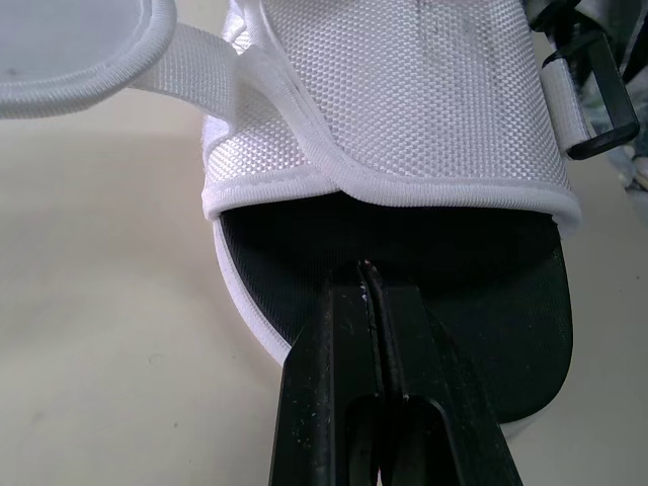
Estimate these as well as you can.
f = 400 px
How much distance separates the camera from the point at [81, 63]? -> 7.2 centimeters
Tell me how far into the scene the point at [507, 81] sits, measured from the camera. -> 10.1 centimeters
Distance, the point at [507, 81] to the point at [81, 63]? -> 9.6 centimeters
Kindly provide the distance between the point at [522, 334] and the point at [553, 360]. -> 1.0 centimeters
